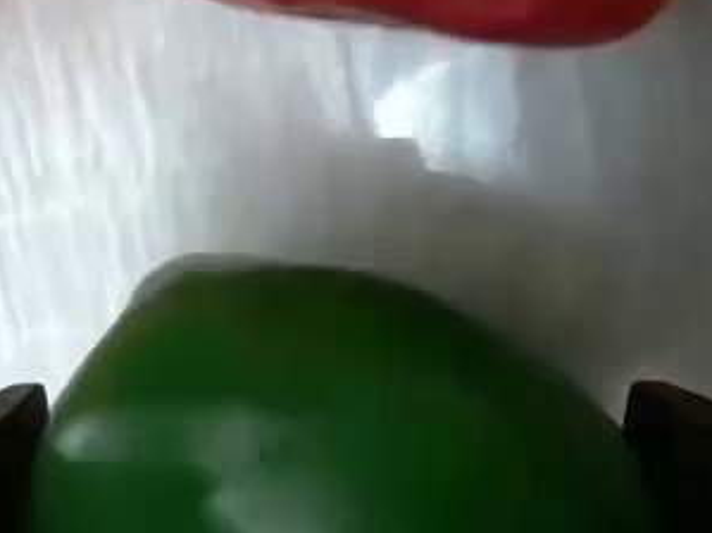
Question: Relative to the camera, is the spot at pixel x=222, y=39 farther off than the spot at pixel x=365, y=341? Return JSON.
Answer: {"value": true}

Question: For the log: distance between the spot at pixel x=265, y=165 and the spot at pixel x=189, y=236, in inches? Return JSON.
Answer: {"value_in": 0.8}

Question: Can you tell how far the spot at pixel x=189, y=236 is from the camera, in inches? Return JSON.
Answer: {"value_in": 5.5}

